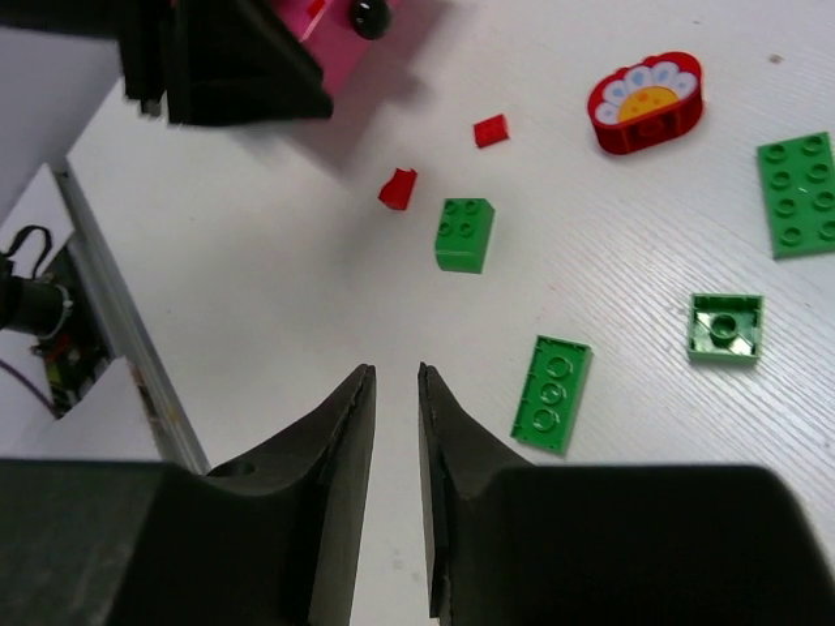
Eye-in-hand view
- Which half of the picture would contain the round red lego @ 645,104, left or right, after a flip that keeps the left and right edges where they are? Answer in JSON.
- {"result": "right"}
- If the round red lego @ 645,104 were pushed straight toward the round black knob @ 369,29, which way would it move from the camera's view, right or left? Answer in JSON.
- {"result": "left"}
